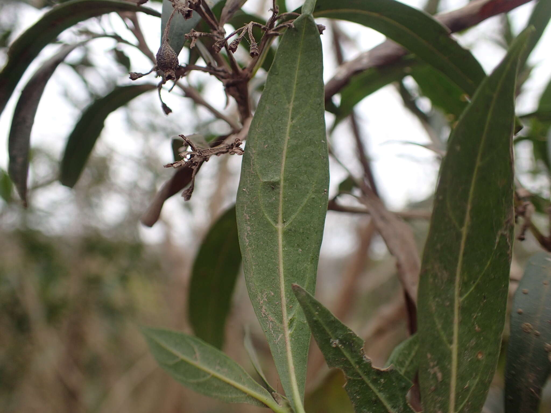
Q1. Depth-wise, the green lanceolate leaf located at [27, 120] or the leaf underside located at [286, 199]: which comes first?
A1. It's the leaf underside.

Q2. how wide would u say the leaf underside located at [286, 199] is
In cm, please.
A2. 2.0 centimetres or so.

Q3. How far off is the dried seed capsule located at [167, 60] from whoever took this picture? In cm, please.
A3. The depth is 10.5 centimetres.

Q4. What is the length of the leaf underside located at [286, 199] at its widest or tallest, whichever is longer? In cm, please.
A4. About 9.0 centimetres.

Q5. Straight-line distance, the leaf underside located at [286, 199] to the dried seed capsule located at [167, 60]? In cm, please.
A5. About 4.1 centimetres apart.

